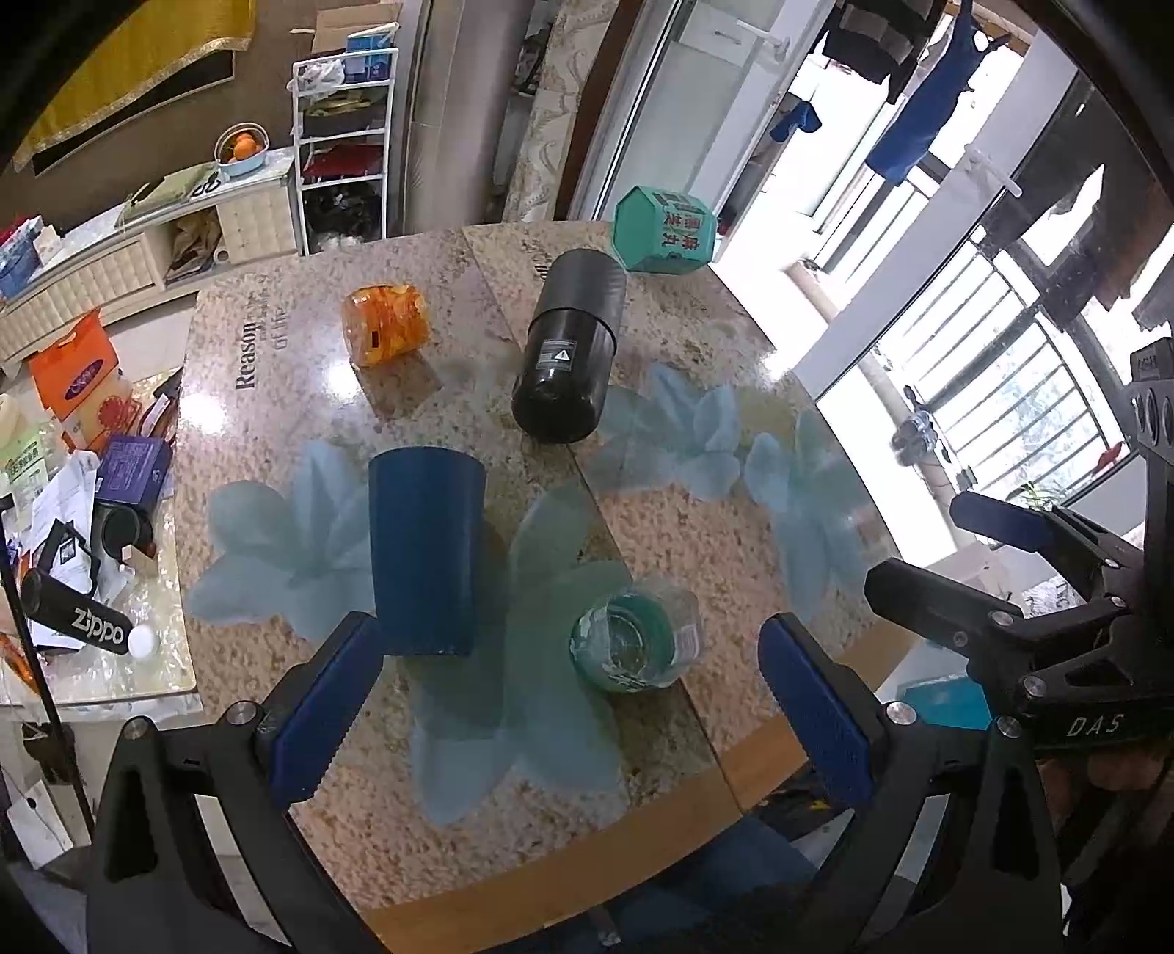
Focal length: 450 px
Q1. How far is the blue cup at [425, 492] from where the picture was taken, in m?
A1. 0.233

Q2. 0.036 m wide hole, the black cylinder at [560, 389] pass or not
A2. No

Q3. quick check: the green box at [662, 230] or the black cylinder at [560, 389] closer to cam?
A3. black cylinder

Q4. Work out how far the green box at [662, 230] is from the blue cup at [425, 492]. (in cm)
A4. 38.2

